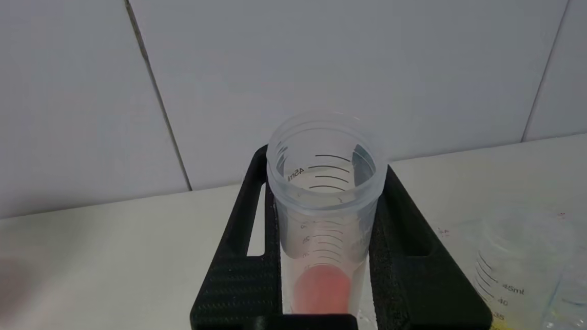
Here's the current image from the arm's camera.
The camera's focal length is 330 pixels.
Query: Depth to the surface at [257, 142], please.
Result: 0.360 m.
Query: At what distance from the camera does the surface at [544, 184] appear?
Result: 0.333 m.
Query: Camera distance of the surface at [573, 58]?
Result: 0.346 m.
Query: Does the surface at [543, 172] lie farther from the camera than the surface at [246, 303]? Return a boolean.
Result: True
